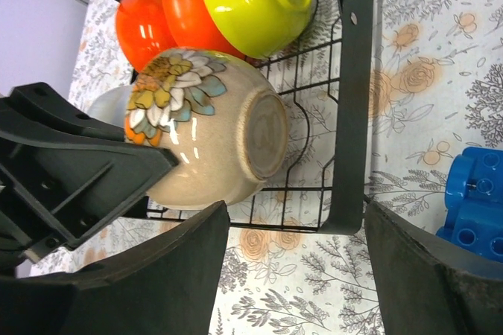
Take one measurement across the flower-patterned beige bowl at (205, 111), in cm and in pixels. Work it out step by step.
True size ≈ 9.9 cm
Opposite edges: (124, 129), (287, 129)
Size in the image = 287 - 124 = 163 px
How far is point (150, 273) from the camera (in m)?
0.074
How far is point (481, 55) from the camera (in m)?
0.226
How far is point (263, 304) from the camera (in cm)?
29.4
